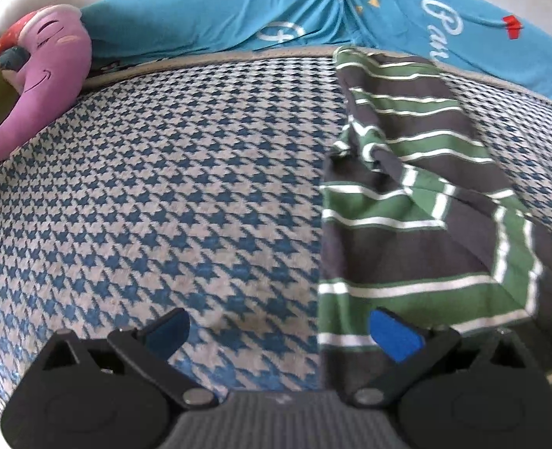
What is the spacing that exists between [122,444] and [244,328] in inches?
4.59

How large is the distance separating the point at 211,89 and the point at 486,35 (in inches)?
19.85

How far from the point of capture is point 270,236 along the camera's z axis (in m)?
0.195

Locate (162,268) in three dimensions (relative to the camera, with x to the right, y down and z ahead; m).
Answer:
(-0.076, 0.029, 0.182)

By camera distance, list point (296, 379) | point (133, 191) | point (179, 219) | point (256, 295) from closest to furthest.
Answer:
point (296, 379)
point (256, 295)
point (179, 219)
point (133, 191)

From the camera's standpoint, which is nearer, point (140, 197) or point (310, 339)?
point (310, 339)

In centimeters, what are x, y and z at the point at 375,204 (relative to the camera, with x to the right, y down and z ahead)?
(7.4, -1.6, 20.6)

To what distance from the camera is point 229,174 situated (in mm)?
239

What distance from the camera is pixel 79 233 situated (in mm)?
207

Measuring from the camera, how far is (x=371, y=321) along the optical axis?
13.0cm

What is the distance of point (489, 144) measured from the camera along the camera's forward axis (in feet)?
0.872

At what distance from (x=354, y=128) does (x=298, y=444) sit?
9.98 inches

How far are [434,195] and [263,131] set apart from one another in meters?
0.168

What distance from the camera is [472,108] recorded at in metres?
0.305

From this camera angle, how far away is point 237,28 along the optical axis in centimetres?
39.6

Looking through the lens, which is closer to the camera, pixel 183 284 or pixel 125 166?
pixel 183 284

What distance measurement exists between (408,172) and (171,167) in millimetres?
200

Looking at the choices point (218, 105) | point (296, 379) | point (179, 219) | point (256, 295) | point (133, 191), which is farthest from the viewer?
point (218, 105)

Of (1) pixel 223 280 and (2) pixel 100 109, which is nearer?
(1) pixel 223 280

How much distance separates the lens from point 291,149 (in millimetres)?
256

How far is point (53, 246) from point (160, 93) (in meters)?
0.251

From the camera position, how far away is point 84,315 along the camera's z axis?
0.159m

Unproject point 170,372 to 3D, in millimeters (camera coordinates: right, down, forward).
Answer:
(-29, 40, 68)
